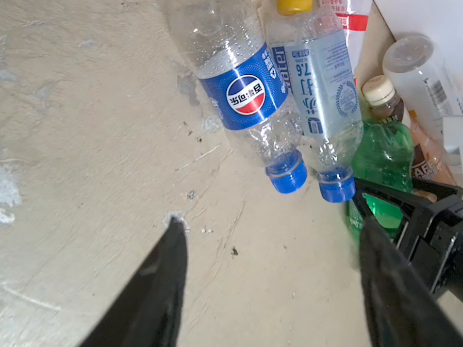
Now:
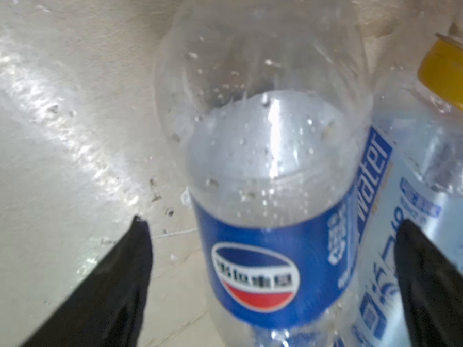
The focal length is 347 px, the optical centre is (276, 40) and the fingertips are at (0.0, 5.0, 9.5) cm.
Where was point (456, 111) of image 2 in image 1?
[297, 14]
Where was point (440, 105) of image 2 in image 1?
[290, 15]
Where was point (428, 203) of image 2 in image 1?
[303, 50]
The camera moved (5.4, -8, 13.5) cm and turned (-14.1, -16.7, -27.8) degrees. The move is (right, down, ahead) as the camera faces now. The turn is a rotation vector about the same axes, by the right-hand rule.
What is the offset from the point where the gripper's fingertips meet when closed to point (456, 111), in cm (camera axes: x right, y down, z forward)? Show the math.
In image 1: (297, 14)
Lens distortion: small
Corrected for the turn = (297, 14) rotated by (14.1, 16.7, 27.8) degrees = (437, -36)
Shift in y = -36 − 111 = -147 px
Pixels from centre = -36 − 40 = -76 px
Depth = (focal length × move down − pixels from centre × move ahead) / shift = (347 × (-8) − (-76) × 13.5) / (-147) = (-2776 − (-1026)) / (-147) = -1750 / (-147) = 11.9 cm
Right of the camera = (x − centre x) × depth / focal length = (456 − 276) × 11.9 / 347 = 6.2 cm
Down from the camera = (y − centre y) × depth / focal length = (111 − 40) × 11.9 / 347 = 2.4 cm
Offset = (right, down, depth) − fingertips = (6.2, 2.4, 11.9) − (0.0, 5.0, 9.5) = (6.2, -2.6, 2.4) cm
Between the fingers? no
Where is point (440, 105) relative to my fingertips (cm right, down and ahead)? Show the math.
In image 1: (290, 15)
Lens distortion: small
Corrected for the turn = (290, 15) rotated by (14.1, 16.7, 27.8) degrees = (429, -39)
Shift in y = -39 − 105 = -144 px
Pixels from centre = -39 − 40 = -79 px
Depth = (focal length × move down − pixels from centre × move ahead) / shift = (347 × (-8) − (-79) × 13.5) / (-144) = (-2776 − (-1066.5)) / (-144) = -1709.5 / (-144) = 11.9 cm
Right of the camera = (x − centre x) × depth / focal length = (440 − 276) × 11.9 / 347 = 5.6 cm
Down from the camera = (y − centre y) × depth / focal length = (105 − 40) × 11.9 / 347 = 2.2 cm
Offset = (right, down, depth) − fingertips = (5.6, 2.2, 11.9) − (0.0, 5.0, 9.5) = (5.6, -2.8, 2.4) cm
Between the fingers? no
